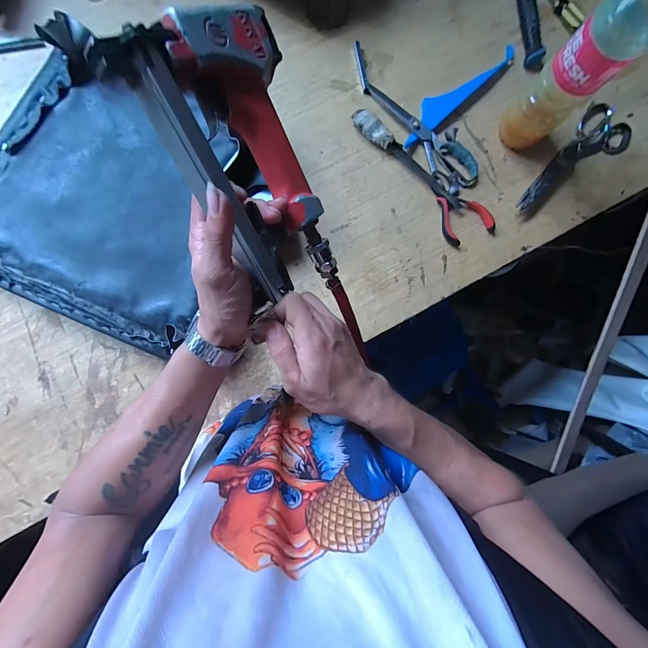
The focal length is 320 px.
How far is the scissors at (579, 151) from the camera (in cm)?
53.1
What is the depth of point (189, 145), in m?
0.232
